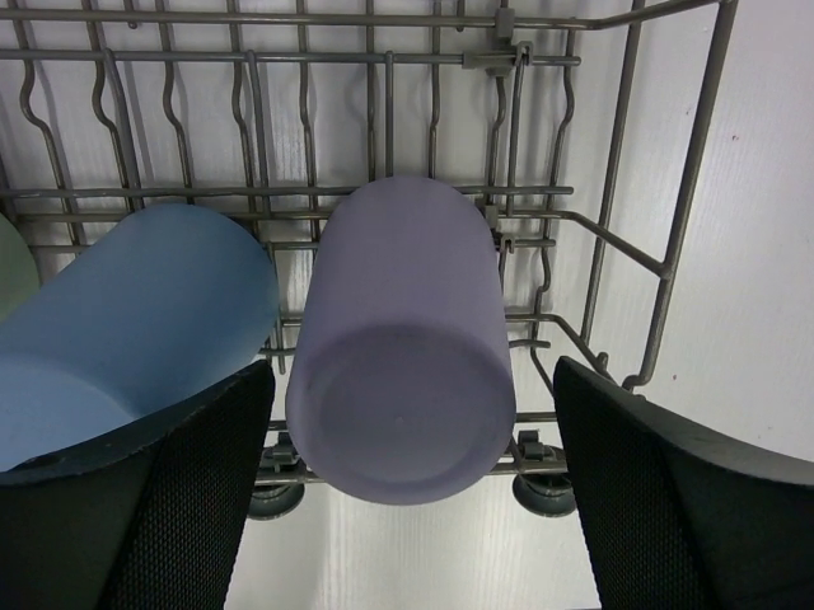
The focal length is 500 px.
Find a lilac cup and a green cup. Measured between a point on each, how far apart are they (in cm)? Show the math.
Lilac cup: at (407, 369), depth ≈ 12.2 cm
Green cup: at (10, 267), depth ≈ 21.9 cm
Difference across the image ≈ 18.1 cm
Depth difference = 21.9 - 12.2 = 9.7 cm
Straight-line distance = √(difference across the image² + depth difference²) = √(18.1² + 9.7²) = 20.5 cm
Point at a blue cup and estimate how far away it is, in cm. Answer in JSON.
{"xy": [127, 318], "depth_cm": 14.2}
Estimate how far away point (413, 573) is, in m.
0.350
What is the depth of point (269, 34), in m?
0.213
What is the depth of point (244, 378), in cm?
12.9
